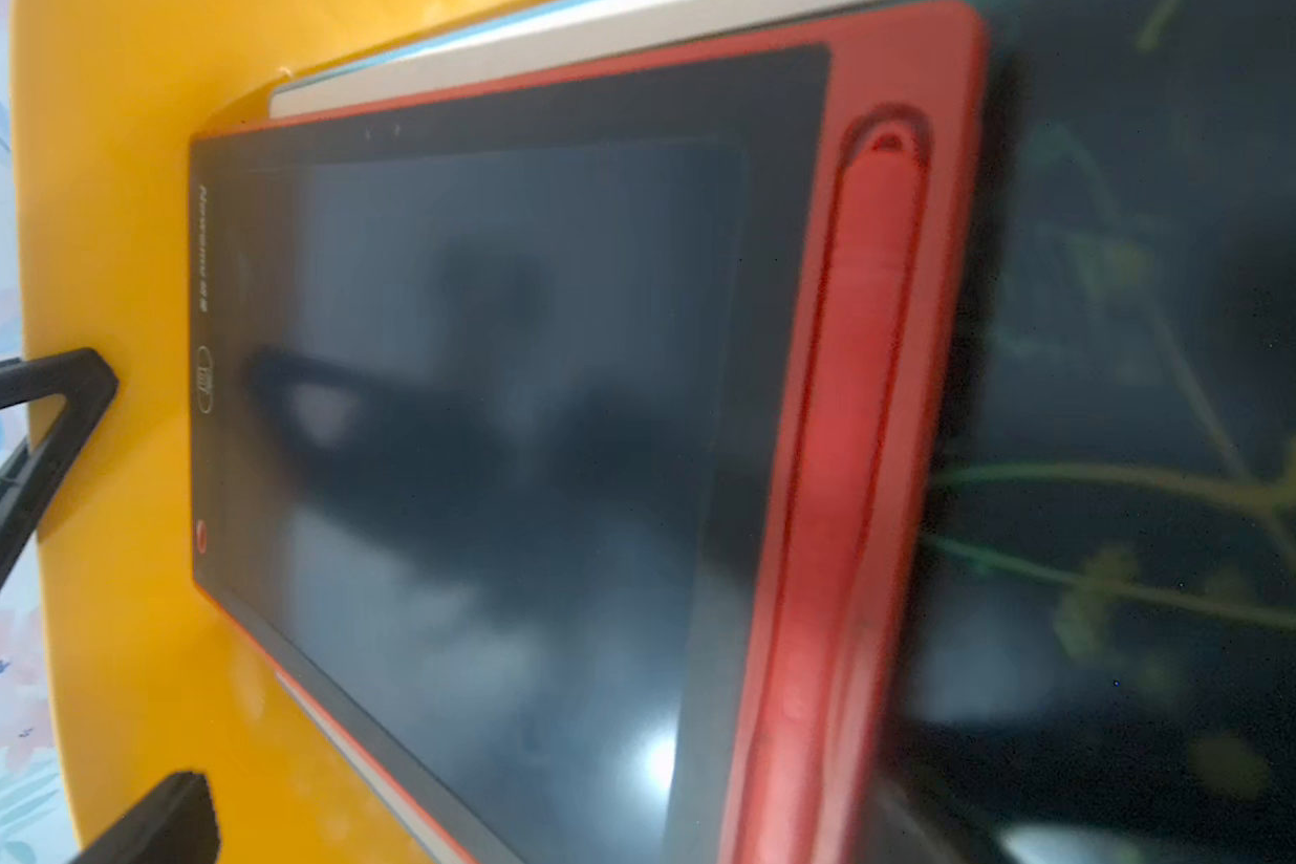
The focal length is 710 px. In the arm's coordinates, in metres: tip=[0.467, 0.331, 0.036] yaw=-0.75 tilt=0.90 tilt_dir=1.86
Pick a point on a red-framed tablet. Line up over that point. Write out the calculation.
Red-framed tablet: at (574, 307)
Where the gripper would land: (651, 753)
Offset right in the image ≈ -0.016 m
Offset up in the image ≈ 0.066 m
Image right, in the arm's axes = (cos(yaw), sin(yaw)) = (cos(-0.75), sin(-0.75)) = (0.732, -0.682)
Image up, in the arm's axes = (-sin(yaw), cos(yaw)) = (0.682, 0.732)
Move = offset right · image right + offset up · image up = -0.016 · (0.732, -0.682) + 0.066 · (0.682, 0.732) = (0.033, 0.059) m
New position = tip + move = (0.467, 0.331) + (0.033, 0.059) = (0.500, 0.390) m
Distance to move = √(0.033² + 0.059²) = 0.068 m
Already lined up (within 0.02 m)? 0.068 ≥ 0.02, so no
